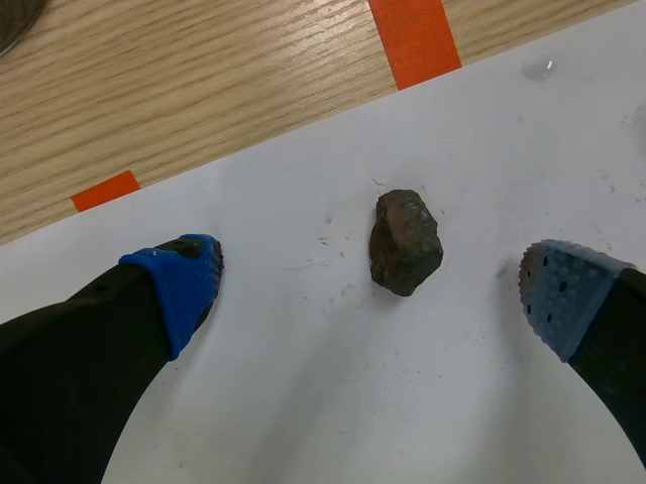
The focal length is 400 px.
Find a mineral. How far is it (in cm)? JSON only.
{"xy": [404, 243], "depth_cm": 10.2}
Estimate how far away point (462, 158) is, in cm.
11.6
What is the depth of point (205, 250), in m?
0.107
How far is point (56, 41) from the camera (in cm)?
10.7
